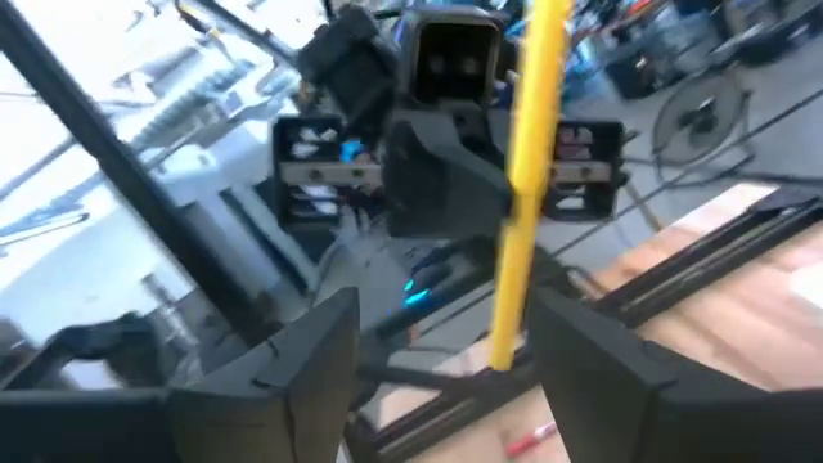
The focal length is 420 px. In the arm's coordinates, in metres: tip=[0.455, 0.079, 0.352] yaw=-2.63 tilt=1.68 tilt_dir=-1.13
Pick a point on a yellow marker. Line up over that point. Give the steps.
Yellow marker: pixel (535, 120)
Spot straight below the gripper: below the picture
Error right in the picture: about 0.050 m
Error up in the picture: about 0.030 m
Picture right, in the arm's axes = (cos(yaw), sin(yaw)) = (cos(-2.63), sin(-2.63)) = (-0.872, -0.490)
Picture up, in the arm's axes = (-sin(yaw), cos(yaw)) = (0.490, -0.872)
Move = error right * picture right + error up * picture up = 0.050 * (-0.872, -0.490) + 0.030 * (0.490, -0.872) = (-0.029, -0.051) m
Goal = tip + move = (0.455, 0.079) + (-0.029, -0.051) = (0.426, 0.028) m
Distance to move = sqrt((-0.029)^2 + (-0.051)^2) = 0.059 m
Lined up to begin with (within 0.02 m)? 0.059 >= 0.02, so no
